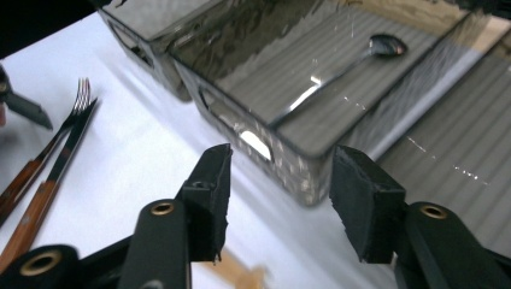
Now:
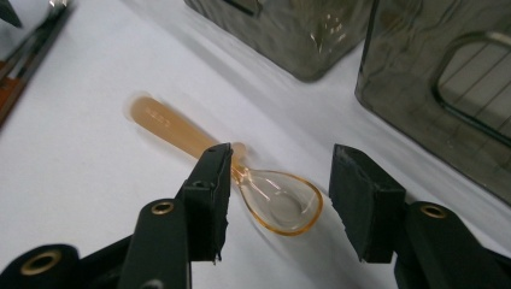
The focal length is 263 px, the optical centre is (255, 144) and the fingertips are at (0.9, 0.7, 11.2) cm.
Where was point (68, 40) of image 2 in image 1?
[94, 139]
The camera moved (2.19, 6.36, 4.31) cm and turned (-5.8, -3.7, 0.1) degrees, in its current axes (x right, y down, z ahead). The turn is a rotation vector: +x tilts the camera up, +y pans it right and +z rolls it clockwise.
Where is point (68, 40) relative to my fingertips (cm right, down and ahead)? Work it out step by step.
In image 1: (94, 139)
Lens distortion: small
Corrected for the turn = (94, 139) rotated by (5.8, 3.7, -0.1) degrees = (115, 113)
Disparity in y = 113 − 40 = 73 px
Pixels from centre = 113 − 144 = -31 px
Depth = (focal length × move down − pixels from centre × move ahead) / disparity = (263 × 6.36 − (-31) × 4.31) / 73 = (1672.68 − (-133.61)) / 73 = 1806.29 / 73 = 24.7 cm
Right of the camera ≈ -17.8 cm
Down from the camera ≈ -9.9 cm
Offset = (right, down, depth) − fingertips = (-17.8, -9.9, 24.7) − (0.9, 0.7, 11.2) = (-18.7, -10.6, 13.5) cm
Between the fingers? no
